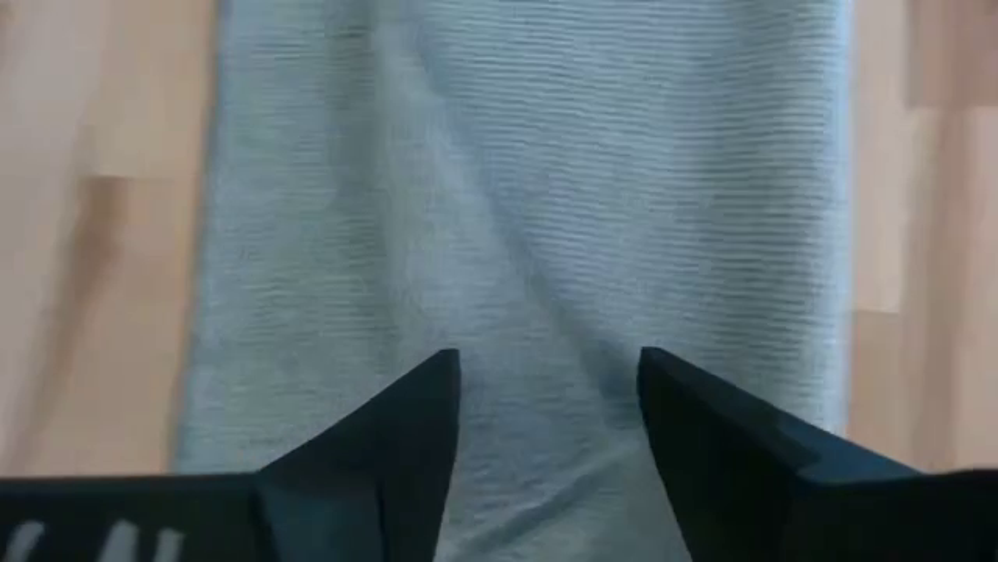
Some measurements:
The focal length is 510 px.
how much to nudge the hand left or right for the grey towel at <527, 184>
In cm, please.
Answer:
0.5 cm left.
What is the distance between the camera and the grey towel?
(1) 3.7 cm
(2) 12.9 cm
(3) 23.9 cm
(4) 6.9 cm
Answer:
2
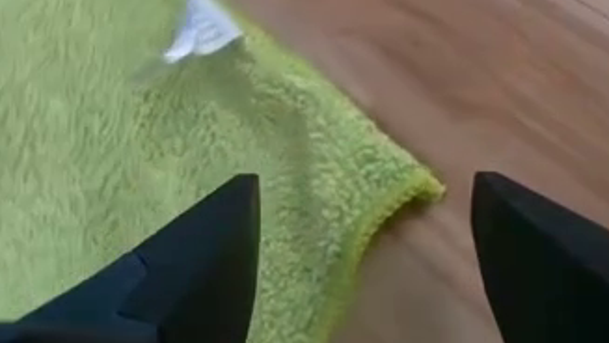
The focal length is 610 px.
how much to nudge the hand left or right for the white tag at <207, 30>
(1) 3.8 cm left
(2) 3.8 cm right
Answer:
1
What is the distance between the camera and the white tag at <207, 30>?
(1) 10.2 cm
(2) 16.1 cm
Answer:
2
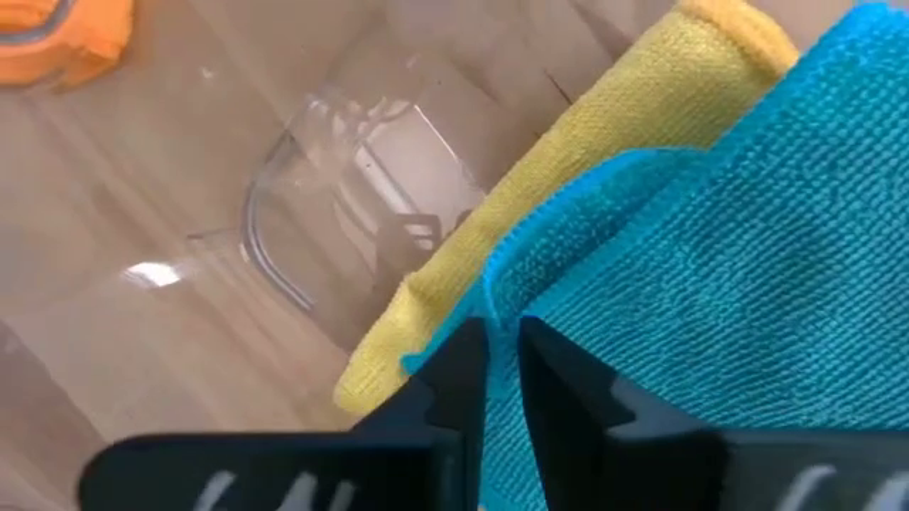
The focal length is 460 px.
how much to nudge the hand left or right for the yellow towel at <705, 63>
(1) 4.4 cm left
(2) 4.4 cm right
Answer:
2
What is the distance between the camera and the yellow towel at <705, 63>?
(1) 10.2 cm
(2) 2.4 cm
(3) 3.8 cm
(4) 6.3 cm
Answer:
1
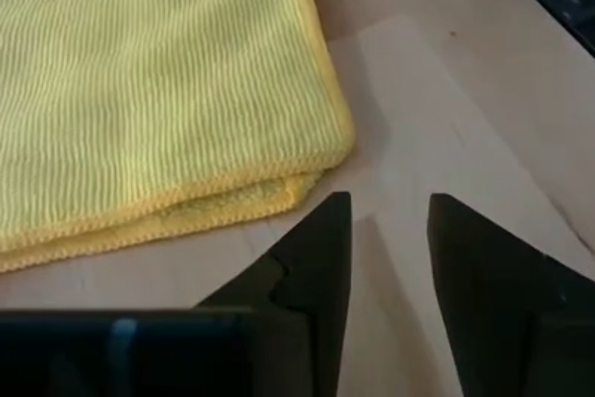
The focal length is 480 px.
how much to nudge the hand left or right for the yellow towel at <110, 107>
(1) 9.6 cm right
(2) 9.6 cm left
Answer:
2
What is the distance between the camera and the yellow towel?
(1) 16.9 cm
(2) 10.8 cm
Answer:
1
